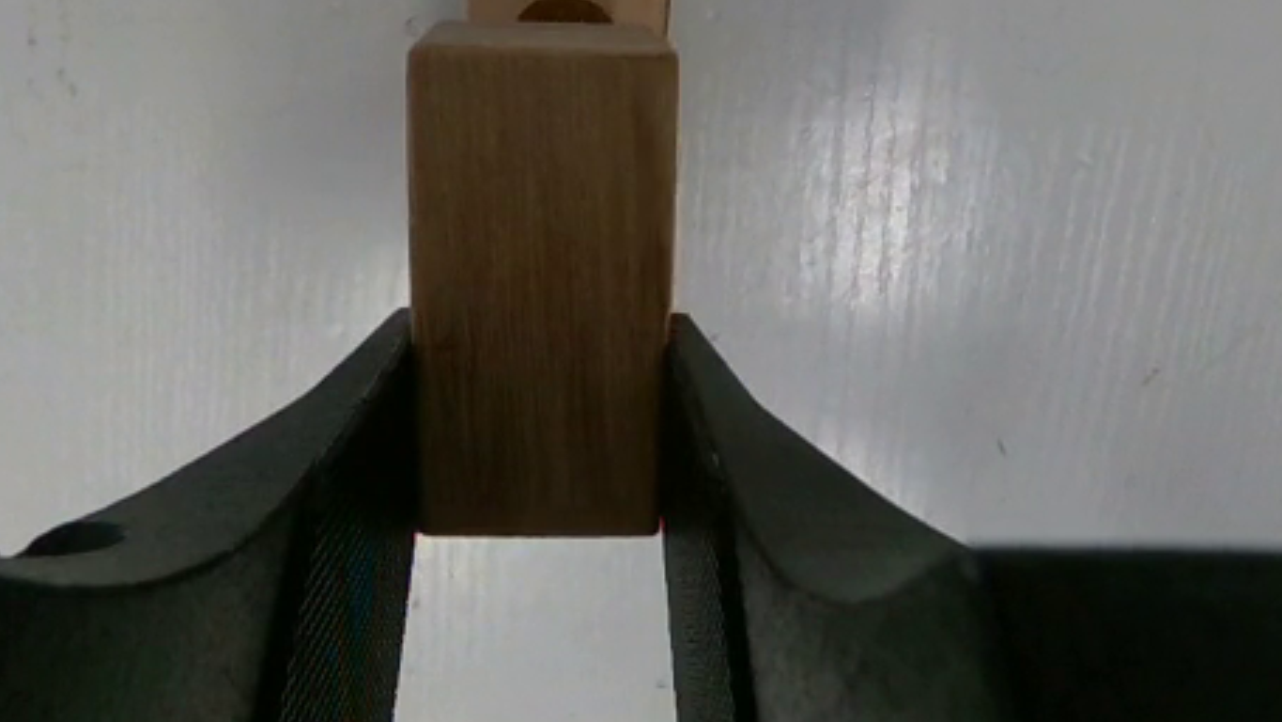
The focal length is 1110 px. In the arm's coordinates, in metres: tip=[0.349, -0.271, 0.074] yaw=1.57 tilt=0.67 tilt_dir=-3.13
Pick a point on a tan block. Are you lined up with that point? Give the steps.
Tan block: pixel (542, 258)
Where the gripper would land if lowered straight down: (544, 332)
Offset right in the picture ≈ 0.001 m
Offset up in the picture ≈ 0.016 m
Picture right, in the arm's axes = (cos(yaw), sin(yaw)) = (cos(1.57), sin(1.57)) = (0.001, 1.000)
Picture up, in the arm's axes = (-sin(yaw), cos(yaw)) = (-1.000, 0.001)
Move = offset right × picture right + offset up × picture up = 0.001 × (0.001, 1.000) + 0.016 × (-1.000, 0.001) = (-0.016, 0.001) m
Target = tip + move = (0.349, -0.271) + (-0.016, 0.001) = (0.333, -0.270) m
Distance to move = √((-0.016)² + 0.001²) = 0.016 m
Lined up (within 0.02 m)? 0.016 < 0.02, so yes
